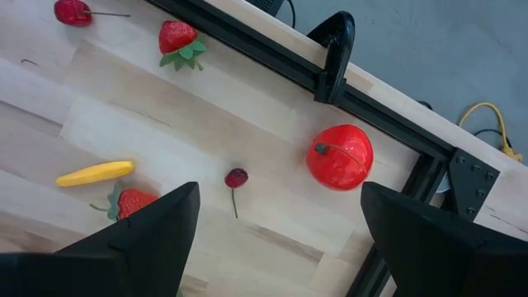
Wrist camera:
If a tracker's offset is estimated x minus true x (rightward positive), and it put the estimate on the red round fruit at column 340, row 157 when the truth was the yellow banana, is the offset positive or negative?
Positive

Which way, right or left in the image, would the yellow banana be shoved if the red round fruit at column 340, row 157 were pushed straight into it?
Left

